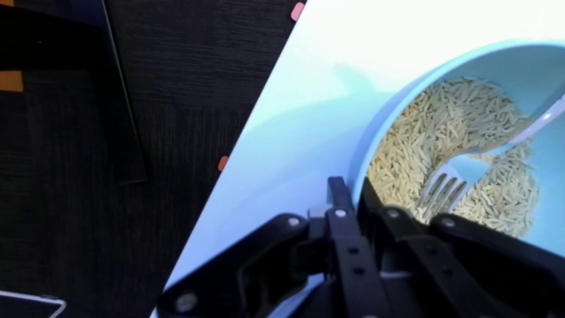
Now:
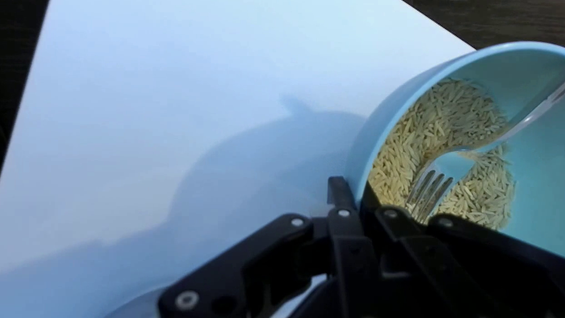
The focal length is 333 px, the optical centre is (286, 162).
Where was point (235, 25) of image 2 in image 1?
[474, 28]
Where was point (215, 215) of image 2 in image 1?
hidden
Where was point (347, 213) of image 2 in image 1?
on the gripper
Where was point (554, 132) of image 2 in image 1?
out of view
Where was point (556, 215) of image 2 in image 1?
out of view
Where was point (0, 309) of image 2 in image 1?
hidden
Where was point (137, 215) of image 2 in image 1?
hidden
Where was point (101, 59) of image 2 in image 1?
[343, 55]
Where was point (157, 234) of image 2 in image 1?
hidden
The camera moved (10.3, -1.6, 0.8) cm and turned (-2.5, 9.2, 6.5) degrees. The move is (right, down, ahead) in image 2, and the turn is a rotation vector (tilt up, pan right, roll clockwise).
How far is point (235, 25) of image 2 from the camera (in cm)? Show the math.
In image 1: (474, 28)
Lens distortion: small
With the camera's turn undone = (474, 28) rotated by (2.5, -9.2, -6.5) degrees = (396, 4)
Disparity in x = 396 - 235 = 161 px
Pixels from centre = 396 - 286 = 110 px
Depth = (focal length * move right - pixels from centre * move ahead) / disparity = (333 * 10.3 - 110 * 0.8) / 161 = (3429.9 - 88) / 161 = 3341.9 / 161 = 20.8 cm
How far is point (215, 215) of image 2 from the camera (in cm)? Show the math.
In image 1: hidden, so can't triangulate
Depth by eye: about 23.8 cm
